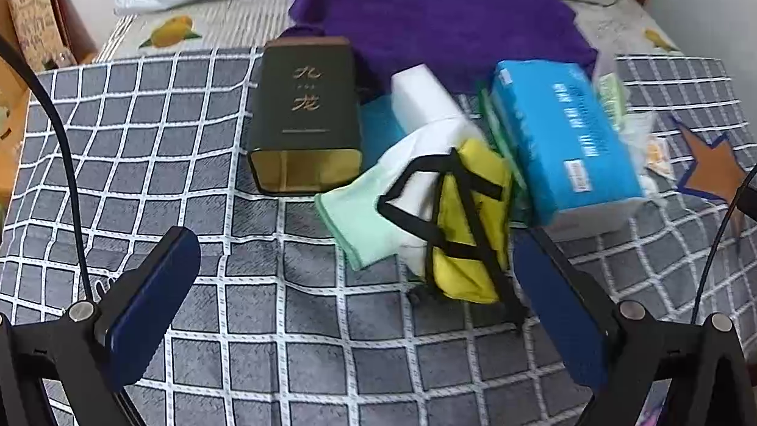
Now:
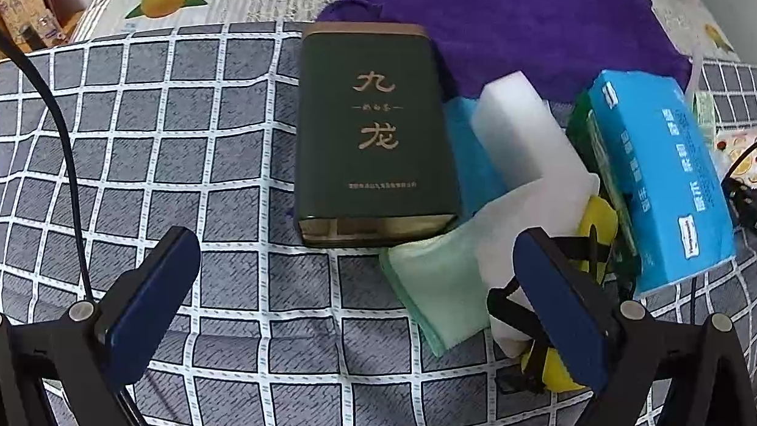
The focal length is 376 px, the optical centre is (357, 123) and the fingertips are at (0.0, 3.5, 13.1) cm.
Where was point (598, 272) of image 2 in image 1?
[488, 203]
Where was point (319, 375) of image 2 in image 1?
[262, 277]
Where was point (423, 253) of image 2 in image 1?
[345, 192]
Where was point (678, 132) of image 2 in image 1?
[569, 99]
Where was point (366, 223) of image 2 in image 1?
[305, 174]
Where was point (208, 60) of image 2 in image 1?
[201, 73]
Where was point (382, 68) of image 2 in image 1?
[314, 64]
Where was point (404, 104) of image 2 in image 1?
[326, 85]
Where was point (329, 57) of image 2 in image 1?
[278, 61]
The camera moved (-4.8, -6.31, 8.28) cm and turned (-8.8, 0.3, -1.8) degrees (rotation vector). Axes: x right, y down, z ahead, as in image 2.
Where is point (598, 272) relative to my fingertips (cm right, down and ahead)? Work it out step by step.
Same point in image 1: (488, 203)
Lens distortion: too large to triangulate
Depth ≈ 16.7 cm
Right of the camera ≈ 13.5 cm
Down from the camera ≈ 8.3 cm
Offset = (right, down, depth) - fingertips = (13.5, 8.3, 16.7) - (0.0, 3.5, 13.1) = (13.5, 4.8, 3.6) cm
Between the fingers? no
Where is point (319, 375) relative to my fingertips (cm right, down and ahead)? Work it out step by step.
Same point in image 1: (262, 277)
Lens distortion: too large to triangulate
Depth ≈ 15.9 cm
Right of the camera ≈ -1.9 cm
Down from the camera ≈ 12.8 cm
Offset = (right, down, depth) - fingertips = (-1.9, 12.8, 15.9) - (0.0, 3.5, 13.1) = (-1.9, 9.3, 2.8) cm
Between the fingers? no
